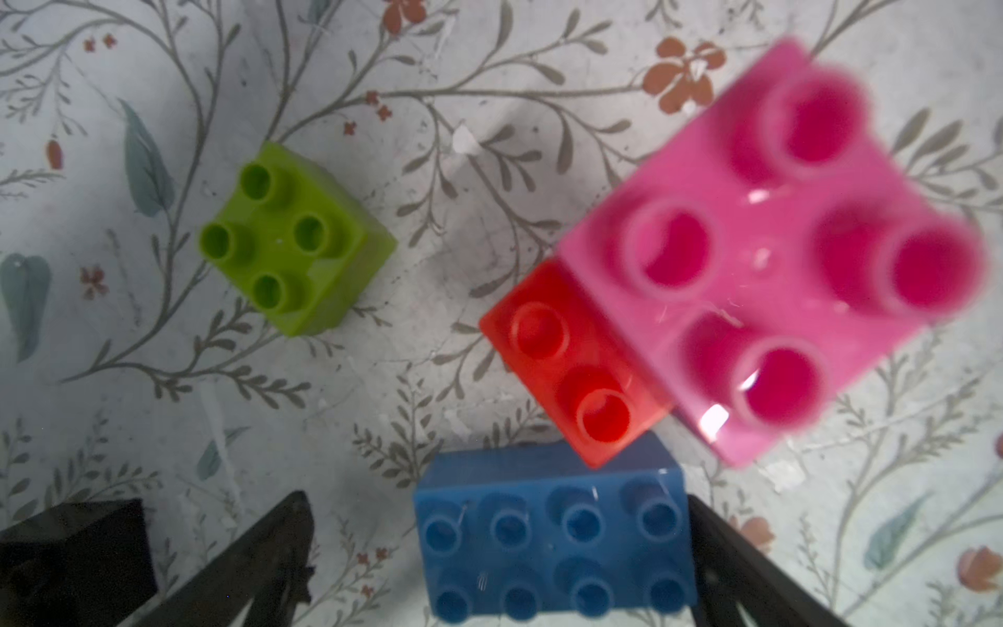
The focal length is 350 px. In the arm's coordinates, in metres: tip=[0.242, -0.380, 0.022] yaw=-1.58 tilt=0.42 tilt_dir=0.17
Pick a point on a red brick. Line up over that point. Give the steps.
Red brick: pixel (564, 374)
Spot straight below the gripper: (502, 512)
Offset right in the picture ≈ 0.014 m
Offset up in the picture ≈ 0.042 m
Picture right, in the arm's axes = (cos(yaw), sin(yaw)) = (cos(-1.58), sin(-1.58)) = (-0.009, -1.000)
Picture up, in the arm's axes = (-sin(yaw), cos(yaw)) = (1.000, -0.009)
Move = offset right × picture right + offset up × picture up = 0.014 × (-0.009, -1.000) + 0.042 × (1.000, -0.009) = (0.042, -0.014) m
New position = tip + move = (0.242, -0.380) + (0.042, -0.014) = (0.284, -0.394) m
Length of the move = √(0.042² + (-0.014)²) = 0.044 m
Lined up before the move (within 0.02 m)? 0.044 ≥ 0.02, so no
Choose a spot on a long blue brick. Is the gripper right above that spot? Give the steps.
Long blue brick: pixel (554, 537)
Spot straight below the gripper: (502, 512)
Offset right in the picture ≈ 0.014 m
Offset up in the picture ≈ 0.002 m
Picture right, in the arm's axes = (cos(yaw), sin(yaw)) = (cos(-1.58), sin(-1.58)) = (-0.009, -1.000)
Picture up, in the arm's axes = (-sin(yaw), cos(yaw)) = (1.000, -0.009)
Move = offset right × picture right + offset up × picture up = 0.014 × (-0.009, -1.000) + 0.002 × (1.000, -0.009) = (0.002, -0.014) m
New position = tip + move = (0.242, -0.380) + (0.002, -0.014) = (0.244, -0.394) m
Length of the move = √(0.002² + (-0.014)²) = 0.014 m
Lined up (within 0.02 m)? 0.014 < 0.02, so yes
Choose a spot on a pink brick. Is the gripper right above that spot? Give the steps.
Pink brick: pixel (771, 255)
Spot straight below the gripper: (502, 512)
Offset right in the picture ≈ 0.033 m
Offset up in the picture ≈ 0.058 m
Picture right, in the arm's axes = (cos(yaw), sin(yaw)) = (cos(-1.58), sin(-1.58)) = (-0.009, -1.000)
Picture up, in the arm's axes = (-sin(yaw), cos(yaw)) = (1.000, -0.009)
Move = offset right × picture right + offset up × picture up = 0.033 × (-0.009, -1.000) + 0.058 × (1.000, -0.009) = (0.058, -0.034) m
New position = tip + move = (0.242, -0.380) + (0.058, -0.034) = (0.300, -0.414) m
Length of the move = √(0.058² + (-0.034)²) = 0.067 m
Lined up (within 0.02 m)? 0.067 ≥ 0.02, so no
